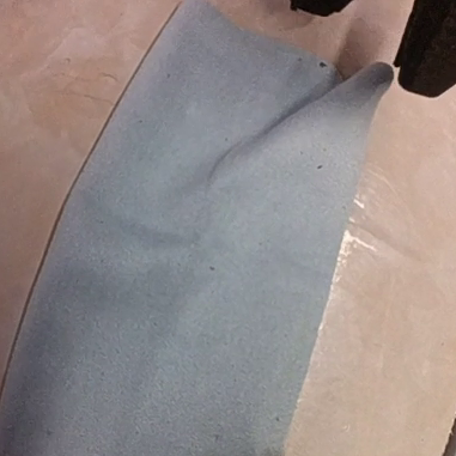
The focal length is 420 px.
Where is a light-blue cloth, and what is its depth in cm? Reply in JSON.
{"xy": [163, 347], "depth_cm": 10.1}
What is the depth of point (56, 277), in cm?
9.8
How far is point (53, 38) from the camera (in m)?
0.10
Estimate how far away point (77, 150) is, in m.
0.10
